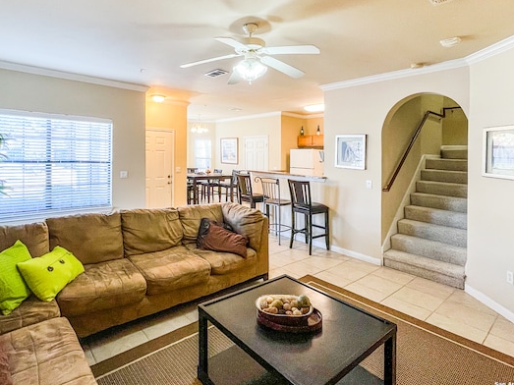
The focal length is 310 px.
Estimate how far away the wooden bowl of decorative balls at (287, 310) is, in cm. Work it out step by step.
Opposite edges: (255, 306), (313, 311)
True size ~ 35.5 cm
Size in pixels = sqrt((313 - 255)**2 + (311 - 306)**2) = 58 px
Distance = focal length * true size / size in pixels = 310 * 35.5 / 58 = 189.7 cm
